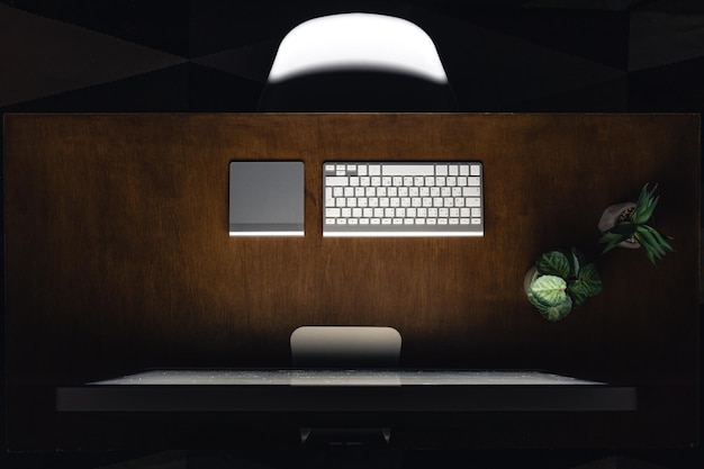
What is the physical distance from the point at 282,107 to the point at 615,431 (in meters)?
1.00

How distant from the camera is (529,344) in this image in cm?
124

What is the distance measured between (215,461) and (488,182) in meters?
1.13

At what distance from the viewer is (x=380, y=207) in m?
1.22

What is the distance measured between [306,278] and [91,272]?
17.8 inches

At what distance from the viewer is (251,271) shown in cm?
124

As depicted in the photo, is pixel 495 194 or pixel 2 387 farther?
pixel 2 387

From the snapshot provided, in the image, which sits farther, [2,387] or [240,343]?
[2,387]

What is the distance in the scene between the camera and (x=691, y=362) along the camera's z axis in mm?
1219

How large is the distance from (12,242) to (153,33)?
0.84 metres

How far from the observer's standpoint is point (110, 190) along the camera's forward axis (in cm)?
124

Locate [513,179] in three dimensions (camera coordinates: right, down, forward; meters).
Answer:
(0.35, -0.12, 1.25)

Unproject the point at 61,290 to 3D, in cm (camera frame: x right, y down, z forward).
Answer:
(-61, 12, 123)

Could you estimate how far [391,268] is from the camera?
1239 millimetres

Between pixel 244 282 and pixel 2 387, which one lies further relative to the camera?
pixel 2 387

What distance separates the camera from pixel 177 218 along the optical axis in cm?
124

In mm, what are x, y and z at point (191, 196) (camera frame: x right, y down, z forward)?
(-341, -81, 1244)

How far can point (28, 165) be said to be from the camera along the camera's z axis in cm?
124

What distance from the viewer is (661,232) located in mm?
1236

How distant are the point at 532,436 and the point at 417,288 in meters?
0.38

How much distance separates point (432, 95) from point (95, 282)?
856 mm
